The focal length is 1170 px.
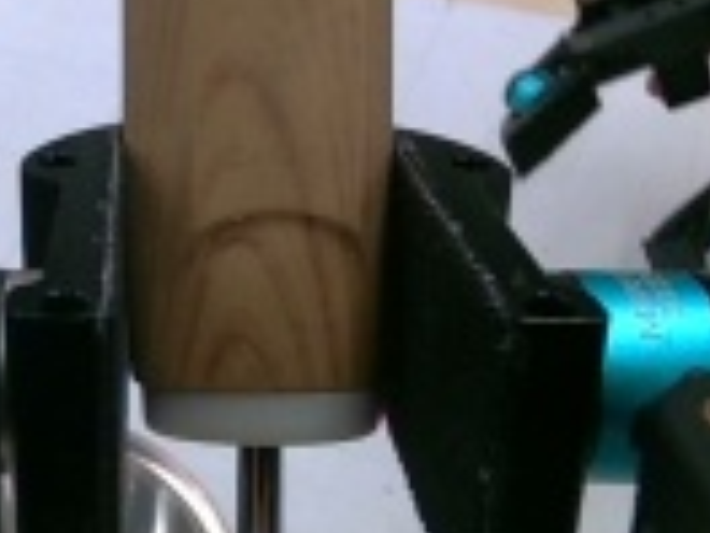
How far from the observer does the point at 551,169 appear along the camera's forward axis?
0.531 meters

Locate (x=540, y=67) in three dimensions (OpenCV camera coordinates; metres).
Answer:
(0.063, -0.071, 0.427)

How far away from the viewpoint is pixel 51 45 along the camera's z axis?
0.575 meters

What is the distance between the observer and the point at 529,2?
64.2 cm

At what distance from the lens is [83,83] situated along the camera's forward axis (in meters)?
0.554

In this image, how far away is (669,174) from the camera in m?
0.535

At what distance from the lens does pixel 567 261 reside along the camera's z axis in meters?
0.492

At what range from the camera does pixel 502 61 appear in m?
0.588

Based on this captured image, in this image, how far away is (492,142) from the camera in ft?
1.783

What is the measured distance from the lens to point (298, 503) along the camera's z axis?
400mm
